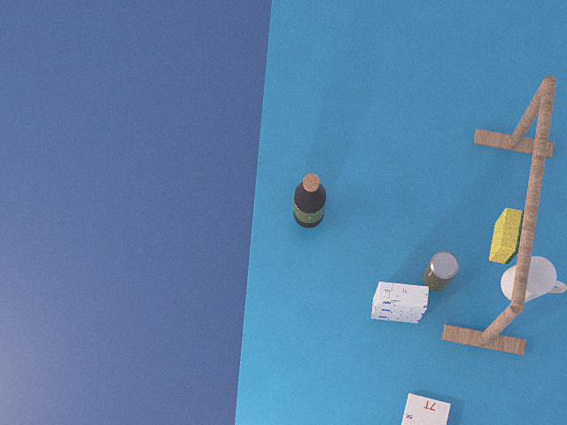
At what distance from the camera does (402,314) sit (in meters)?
2.353

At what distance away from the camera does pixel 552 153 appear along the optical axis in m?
2.501

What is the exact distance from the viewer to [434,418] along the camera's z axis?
2.351m

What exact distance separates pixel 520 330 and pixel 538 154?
441 millimetres

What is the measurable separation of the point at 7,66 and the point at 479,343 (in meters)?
1.493

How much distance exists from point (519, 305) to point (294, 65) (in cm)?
77.0

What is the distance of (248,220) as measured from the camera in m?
3.104

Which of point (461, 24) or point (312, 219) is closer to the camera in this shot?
point (312, 219)

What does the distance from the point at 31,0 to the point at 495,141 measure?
54.37 inches

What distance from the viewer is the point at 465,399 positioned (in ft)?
7.829

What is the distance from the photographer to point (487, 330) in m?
2.299

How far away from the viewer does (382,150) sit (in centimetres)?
251.4

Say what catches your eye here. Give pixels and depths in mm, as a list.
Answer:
- mug (536, 279): 2121 mm
- can (440, 271): 2313 mm

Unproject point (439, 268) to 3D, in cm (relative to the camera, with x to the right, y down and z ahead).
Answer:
(29.1, 10.5, 231.5)

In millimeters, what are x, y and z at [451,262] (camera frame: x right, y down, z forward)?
(312, 93, 2318)

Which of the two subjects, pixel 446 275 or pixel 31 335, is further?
pixel 31 335

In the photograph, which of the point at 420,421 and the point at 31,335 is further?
the point at 31,335

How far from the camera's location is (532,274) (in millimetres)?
2122
